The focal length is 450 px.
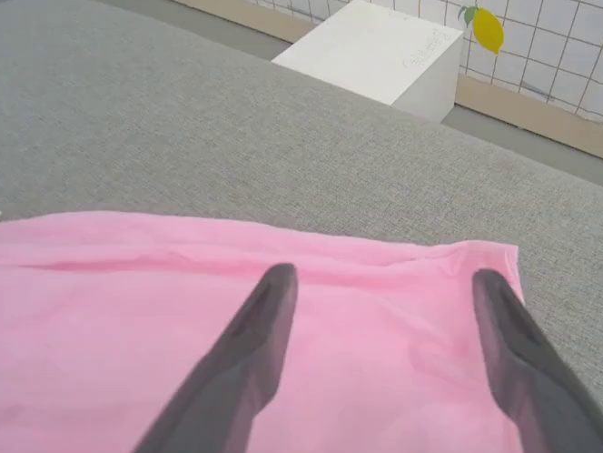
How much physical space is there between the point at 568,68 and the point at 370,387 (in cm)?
67.7

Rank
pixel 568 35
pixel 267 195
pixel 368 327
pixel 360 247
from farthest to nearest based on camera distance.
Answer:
1. pixel 568 35
2. pixel 267 195
3. pixel 360 247
4. pixel 368 327

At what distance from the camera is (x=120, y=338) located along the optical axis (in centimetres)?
18.3

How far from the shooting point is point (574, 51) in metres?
0.611

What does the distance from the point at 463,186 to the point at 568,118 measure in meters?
0.590

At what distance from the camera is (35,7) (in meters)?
0.459

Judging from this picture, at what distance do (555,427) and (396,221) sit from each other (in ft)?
0.536

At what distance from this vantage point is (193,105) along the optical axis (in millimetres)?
307

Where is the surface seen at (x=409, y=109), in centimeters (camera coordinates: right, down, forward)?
(16.5, -17.9, 67.3)

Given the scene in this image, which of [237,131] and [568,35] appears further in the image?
[568,35]

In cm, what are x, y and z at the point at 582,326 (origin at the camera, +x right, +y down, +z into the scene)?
(11.8, 4.2, 17.3)

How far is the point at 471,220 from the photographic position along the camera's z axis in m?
0.218

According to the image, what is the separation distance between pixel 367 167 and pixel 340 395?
0.441ft

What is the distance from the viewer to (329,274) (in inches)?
7.57

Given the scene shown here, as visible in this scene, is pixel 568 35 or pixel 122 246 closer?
pixel 122 246

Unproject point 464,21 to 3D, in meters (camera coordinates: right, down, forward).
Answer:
(0.263, -0.332, 0.701)

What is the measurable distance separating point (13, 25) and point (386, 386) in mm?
460

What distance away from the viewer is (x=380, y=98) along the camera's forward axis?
0.628 m

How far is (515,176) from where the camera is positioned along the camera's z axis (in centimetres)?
23.9

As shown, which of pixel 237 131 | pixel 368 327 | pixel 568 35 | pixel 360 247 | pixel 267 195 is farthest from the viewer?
pixel 568 35

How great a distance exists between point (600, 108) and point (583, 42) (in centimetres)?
11.0

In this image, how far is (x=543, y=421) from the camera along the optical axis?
64mm

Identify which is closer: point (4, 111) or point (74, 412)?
point (74, 412)
